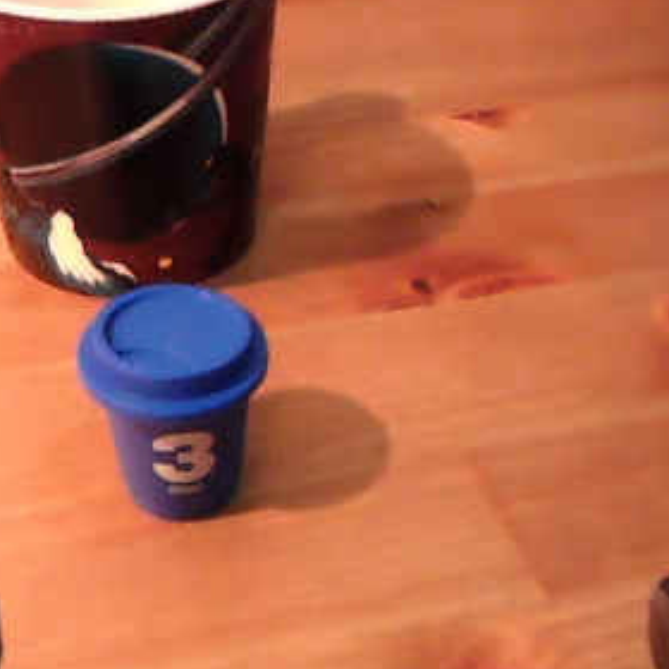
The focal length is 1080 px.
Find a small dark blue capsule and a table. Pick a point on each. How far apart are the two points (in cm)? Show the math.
Small dark blue capsule: at (173, 400), depth: about 19.7 cm
Table: at (651, 156), depth: about 33.8 cm
Gap in the image plane: about 15.4 cm
Depth gap = 33.8 - 19.7 = 14.1 cm
Straight-line distance = sqrt(gap in the image plane^2 + depth gap^2) = sqrt(15.4^2 + 14.1^2) = 20.9 cm
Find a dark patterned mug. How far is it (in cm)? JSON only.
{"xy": [106, 72], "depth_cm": 23.3}
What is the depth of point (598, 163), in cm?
33.5
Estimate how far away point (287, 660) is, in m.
0.202
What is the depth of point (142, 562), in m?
0.218
